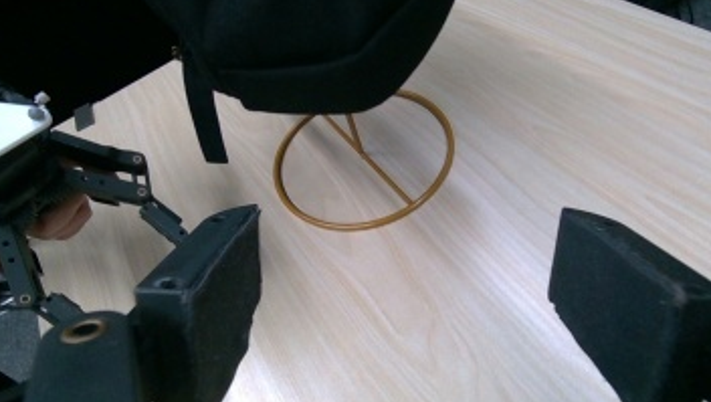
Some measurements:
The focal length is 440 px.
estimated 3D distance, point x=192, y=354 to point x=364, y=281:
250 mm.
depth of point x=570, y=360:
251 mm.
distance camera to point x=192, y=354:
67 mm.
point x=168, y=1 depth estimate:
211 mm.
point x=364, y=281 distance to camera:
313 mm.
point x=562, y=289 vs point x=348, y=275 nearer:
Point x=562, y=289.
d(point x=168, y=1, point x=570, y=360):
288 mm.
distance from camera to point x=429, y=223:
327 mm.
